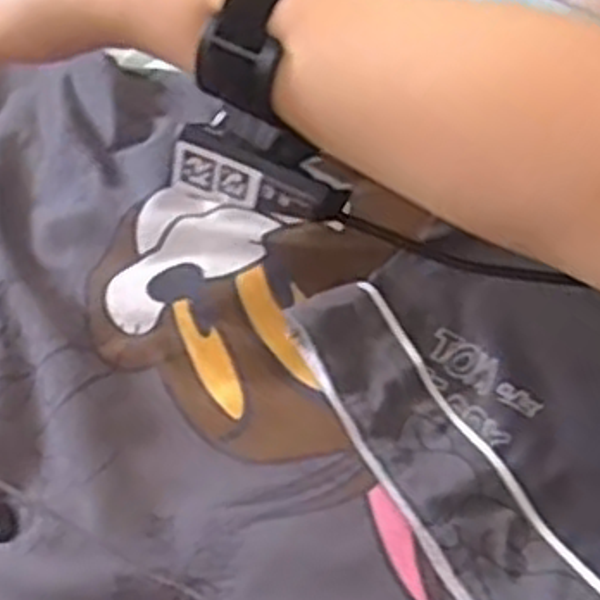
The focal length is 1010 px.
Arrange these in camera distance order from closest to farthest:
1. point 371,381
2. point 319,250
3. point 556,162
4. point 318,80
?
1. point 556,162
2. point 318,80
3. point 371,381
4. point 319,250

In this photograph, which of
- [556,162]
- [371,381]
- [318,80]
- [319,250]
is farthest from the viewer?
[319,250]

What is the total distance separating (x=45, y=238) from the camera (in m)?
0.48

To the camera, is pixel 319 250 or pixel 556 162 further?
pixel 319 250

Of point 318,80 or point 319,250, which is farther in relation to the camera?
point 319,250

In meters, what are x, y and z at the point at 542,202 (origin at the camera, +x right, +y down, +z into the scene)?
(0.077, -0.031, 0.316)

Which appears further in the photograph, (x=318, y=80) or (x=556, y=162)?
(x=318, y=80)

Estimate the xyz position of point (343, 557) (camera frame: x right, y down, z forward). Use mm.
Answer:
(16, 91, 370)

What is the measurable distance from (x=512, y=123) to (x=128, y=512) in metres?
0.20

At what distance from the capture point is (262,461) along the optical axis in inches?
15.82

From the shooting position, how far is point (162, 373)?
429 mm

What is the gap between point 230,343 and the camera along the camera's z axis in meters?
0.43

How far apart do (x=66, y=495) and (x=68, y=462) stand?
14 millimetres

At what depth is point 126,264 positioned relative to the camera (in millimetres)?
461

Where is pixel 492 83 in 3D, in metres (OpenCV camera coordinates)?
(0.060, -0.067, 0.304)

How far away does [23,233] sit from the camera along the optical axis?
1.570 ft

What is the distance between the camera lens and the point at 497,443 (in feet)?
1.25

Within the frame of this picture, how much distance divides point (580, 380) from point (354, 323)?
0.09 metres

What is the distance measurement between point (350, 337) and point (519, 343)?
6.9 cm

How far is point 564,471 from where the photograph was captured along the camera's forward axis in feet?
1.23

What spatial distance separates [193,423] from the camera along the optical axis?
41.5cm

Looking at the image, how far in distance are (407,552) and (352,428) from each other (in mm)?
53

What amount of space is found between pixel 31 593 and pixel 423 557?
0.14 metres
